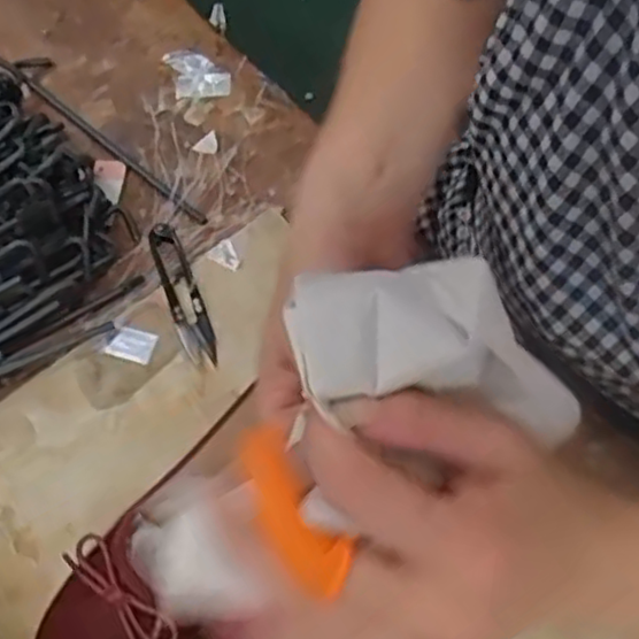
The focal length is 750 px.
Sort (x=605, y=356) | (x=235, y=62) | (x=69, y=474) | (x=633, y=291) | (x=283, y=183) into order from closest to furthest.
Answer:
(x=633, y=291)
(x=605, y=356)
(x=69, y=474)
(x=283, y=183)
(x=235, y=62)

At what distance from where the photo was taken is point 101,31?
0.599 m

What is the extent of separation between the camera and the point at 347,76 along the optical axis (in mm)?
371

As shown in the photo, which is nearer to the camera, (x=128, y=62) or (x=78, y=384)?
(x=78, y=384)

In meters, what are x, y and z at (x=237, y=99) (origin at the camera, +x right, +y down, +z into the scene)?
(-0.060, -0.161, 0.553)

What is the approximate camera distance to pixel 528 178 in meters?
0.314

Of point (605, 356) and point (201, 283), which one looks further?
point (201, 283)

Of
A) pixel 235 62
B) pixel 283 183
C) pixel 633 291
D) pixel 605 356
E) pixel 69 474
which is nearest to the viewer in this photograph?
pixel 633 291

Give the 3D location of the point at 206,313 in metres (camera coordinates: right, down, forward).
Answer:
(-0.072, -0.004, 0.481)

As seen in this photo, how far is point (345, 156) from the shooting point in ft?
1.092

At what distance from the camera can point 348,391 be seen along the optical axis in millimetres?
233

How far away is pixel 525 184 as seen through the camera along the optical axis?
0.317 m

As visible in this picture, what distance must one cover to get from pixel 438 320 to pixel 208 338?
0.869ft

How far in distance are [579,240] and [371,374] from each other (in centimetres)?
13.4

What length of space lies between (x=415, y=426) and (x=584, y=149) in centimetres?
13.4

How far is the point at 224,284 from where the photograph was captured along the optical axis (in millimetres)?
491

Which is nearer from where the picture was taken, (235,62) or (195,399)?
(195,399)

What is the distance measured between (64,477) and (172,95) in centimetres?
28.4

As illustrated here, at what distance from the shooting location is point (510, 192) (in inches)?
13.10

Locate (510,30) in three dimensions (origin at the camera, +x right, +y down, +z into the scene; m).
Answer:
(0.074, -0.112, 0.289)

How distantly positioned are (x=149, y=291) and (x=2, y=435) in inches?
4.93

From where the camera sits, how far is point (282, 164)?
527 millimetres

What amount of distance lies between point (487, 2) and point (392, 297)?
212 millimetres
